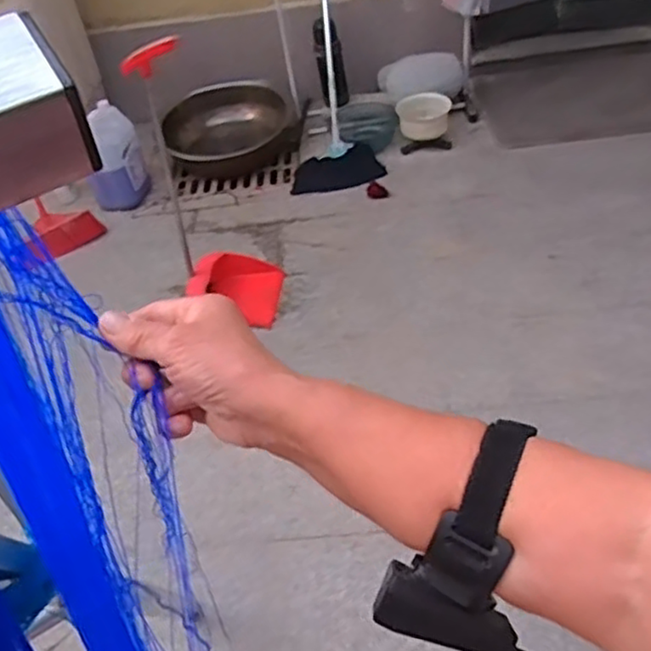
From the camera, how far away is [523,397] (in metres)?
1.858

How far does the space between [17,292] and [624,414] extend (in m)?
1.753

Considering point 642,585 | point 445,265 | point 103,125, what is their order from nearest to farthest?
1. point 642,585
2. point 445,265
3. point 103,125

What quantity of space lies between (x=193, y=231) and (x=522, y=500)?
2373mm

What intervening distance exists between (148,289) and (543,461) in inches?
95.17

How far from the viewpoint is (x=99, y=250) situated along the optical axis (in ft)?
8.485

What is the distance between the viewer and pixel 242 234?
255.1cm

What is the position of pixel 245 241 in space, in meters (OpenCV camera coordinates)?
(-0.305, -0.317, 2.514)

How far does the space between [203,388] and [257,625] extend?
1183 millimetres

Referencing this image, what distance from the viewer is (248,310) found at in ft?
6.989

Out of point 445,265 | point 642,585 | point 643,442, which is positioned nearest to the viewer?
point 642,585

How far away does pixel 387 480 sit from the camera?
0.328 metres

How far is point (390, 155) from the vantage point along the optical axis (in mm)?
2858

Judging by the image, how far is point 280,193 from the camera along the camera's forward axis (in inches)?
108.96

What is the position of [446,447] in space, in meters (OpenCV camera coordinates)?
(0.060, 0.060, 0.327)

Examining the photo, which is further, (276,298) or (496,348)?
(276,298)

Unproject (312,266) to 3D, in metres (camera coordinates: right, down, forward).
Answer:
(-0.048, -0.215, 2.416)

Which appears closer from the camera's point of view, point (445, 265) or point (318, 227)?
point (445, 265)

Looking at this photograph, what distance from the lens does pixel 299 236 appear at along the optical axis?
2.536 metres

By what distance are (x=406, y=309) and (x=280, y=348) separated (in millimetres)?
437

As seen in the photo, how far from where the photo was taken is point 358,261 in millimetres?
2387

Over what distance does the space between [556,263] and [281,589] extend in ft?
4.888

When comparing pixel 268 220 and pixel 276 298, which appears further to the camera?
pixel 268 220
